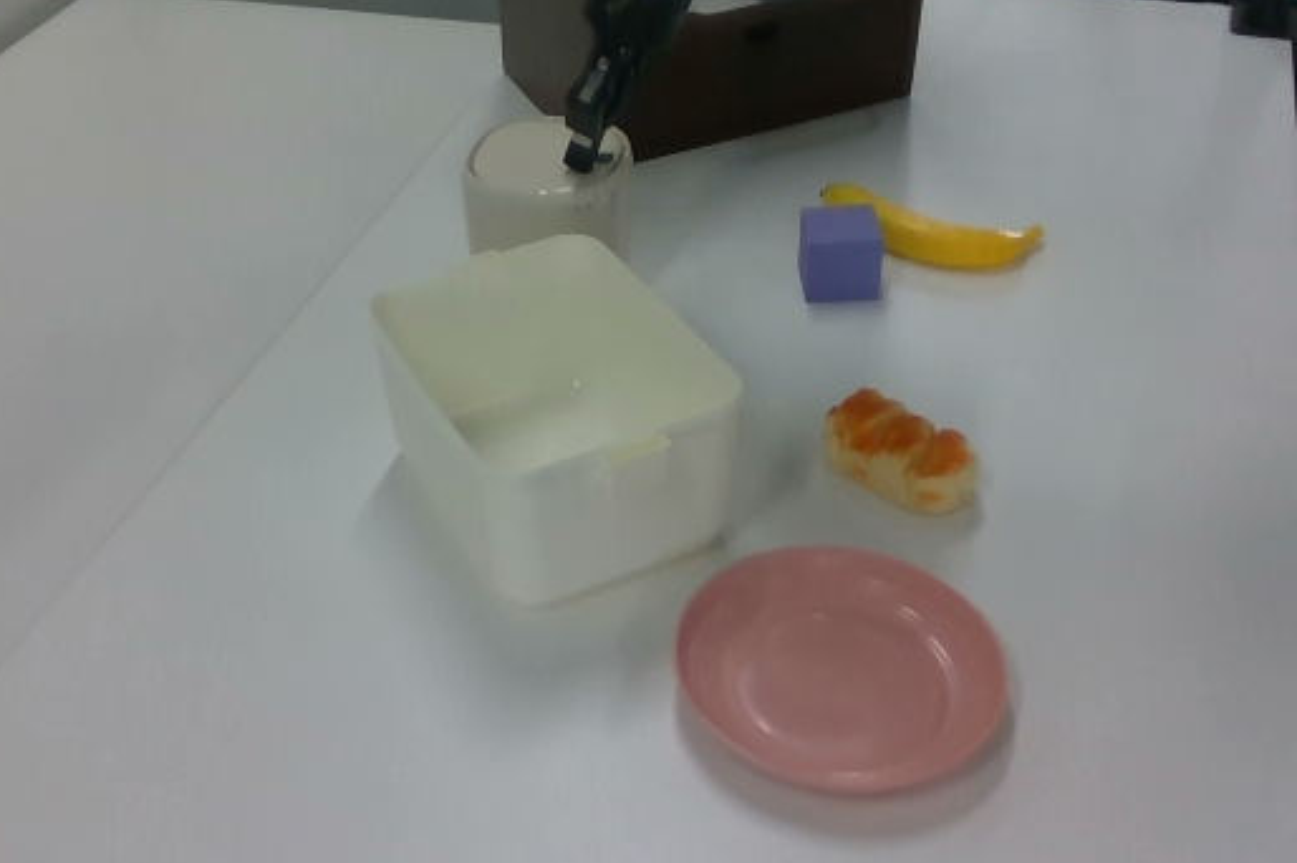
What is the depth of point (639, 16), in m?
1.087
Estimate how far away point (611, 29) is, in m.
1.099
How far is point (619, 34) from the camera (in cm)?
109.9
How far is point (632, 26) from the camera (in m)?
1.093
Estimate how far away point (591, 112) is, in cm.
111.5
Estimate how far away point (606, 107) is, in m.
1.157
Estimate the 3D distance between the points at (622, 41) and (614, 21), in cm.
1.6
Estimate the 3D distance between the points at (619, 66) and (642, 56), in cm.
4.3
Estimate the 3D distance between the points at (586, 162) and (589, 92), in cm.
9.6
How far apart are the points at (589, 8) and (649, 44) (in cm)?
5.1
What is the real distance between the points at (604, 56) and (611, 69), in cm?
1.1
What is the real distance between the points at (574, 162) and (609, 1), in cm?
14.8
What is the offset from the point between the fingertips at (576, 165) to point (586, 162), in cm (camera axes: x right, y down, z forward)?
0.7, 0.0, -1.3
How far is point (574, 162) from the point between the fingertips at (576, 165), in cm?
1.6
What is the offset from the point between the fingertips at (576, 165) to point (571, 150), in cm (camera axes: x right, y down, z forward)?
-0.5, -0.9, -2.1
